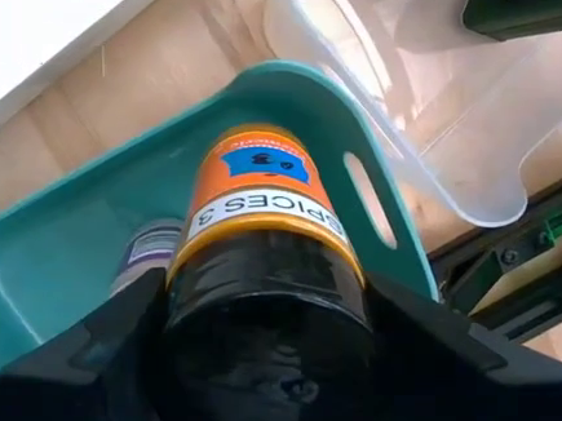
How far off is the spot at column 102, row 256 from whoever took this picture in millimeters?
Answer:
219 millimetres
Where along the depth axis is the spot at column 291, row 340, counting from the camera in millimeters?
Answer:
70 millimetres
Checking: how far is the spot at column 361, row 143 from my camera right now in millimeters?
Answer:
169 millimetres
